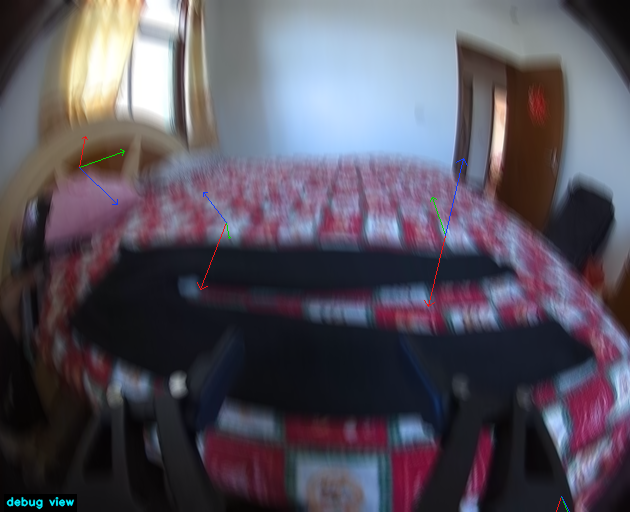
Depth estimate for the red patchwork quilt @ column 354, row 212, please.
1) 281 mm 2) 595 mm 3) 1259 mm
2)
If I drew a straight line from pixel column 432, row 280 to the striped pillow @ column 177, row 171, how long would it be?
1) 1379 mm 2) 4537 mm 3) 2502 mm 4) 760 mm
1)
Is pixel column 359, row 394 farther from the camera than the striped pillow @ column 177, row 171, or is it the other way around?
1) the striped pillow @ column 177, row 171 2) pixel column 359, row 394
1)
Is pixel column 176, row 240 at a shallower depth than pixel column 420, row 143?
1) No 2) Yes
2)
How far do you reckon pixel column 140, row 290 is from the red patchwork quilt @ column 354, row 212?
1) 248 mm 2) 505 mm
2)
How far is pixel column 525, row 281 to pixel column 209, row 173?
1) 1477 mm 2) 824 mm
1)
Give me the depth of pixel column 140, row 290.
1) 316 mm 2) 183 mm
1)
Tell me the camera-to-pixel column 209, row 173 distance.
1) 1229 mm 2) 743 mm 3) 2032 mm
1)
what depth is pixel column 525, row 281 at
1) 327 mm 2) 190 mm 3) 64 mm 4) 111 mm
1)
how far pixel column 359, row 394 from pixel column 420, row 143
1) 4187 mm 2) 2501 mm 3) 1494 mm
2)
